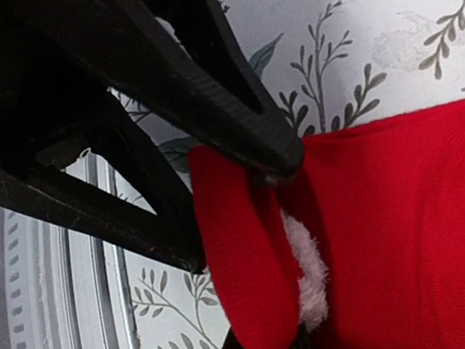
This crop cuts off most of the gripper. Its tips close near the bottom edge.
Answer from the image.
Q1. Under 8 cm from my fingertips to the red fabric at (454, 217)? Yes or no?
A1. Yes

